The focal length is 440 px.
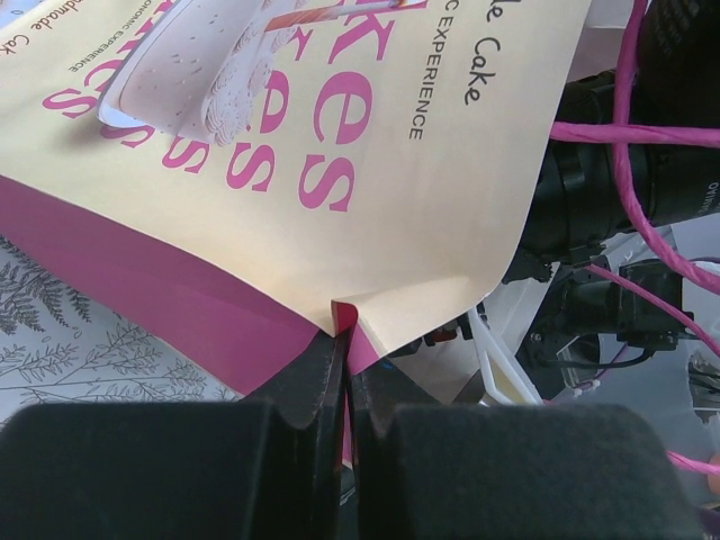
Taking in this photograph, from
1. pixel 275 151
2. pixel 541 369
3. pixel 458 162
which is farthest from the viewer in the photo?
pixel 541 369

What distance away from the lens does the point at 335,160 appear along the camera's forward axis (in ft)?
0.482

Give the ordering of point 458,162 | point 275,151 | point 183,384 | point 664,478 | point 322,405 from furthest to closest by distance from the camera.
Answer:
point 183,384 → point 275,151 → point 458,162 → point 322,405 → point 664,478

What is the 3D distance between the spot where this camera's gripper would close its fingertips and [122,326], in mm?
209

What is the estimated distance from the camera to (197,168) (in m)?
0.167

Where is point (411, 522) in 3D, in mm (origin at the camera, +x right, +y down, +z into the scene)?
(4, 17, 29)

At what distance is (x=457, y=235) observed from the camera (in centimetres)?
13.0

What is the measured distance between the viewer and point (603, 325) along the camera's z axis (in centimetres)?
48.3

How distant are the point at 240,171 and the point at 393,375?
0.101 metres

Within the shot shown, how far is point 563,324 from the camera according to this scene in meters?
0.519

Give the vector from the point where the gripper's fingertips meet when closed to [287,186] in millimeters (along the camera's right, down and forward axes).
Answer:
(-20, -48, 2)

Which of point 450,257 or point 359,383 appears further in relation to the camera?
point 450,257

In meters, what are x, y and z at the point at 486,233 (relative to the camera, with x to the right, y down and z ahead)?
(0.039, -0.012, 0.127)

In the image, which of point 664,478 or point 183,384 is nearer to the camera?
point 664,478

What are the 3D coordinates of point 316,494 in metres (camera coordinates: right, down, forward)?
(-0.005, 0.029, 0.058)

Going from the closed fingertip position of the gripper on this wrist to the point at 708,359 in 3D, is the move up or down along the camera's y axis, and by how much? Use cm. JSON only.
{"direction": "down", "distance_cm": 12.1}

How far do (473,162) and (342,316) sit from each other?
0.059 meters

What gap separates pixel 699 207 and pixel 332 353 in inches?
5.57

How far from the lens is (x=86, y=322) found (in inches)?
11.13

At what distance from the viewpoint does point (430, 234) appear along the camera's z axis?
0.133m

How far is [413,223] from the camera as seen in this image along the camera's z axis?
0.444 feet

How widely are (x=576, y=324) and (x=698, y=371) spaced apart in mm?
354

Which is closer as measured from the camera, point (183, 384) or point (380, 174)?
point (380, 174)

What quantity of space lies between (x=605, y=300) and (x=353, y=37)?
43.8 centimetres

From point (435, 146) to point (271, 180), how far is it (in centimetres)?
5.8

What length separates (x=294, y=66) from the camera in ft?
0.521

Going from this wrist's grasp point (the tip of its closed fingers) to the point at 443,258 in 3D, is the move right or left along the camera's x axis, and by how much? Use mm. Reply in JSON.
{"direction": "right", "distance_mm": 29}
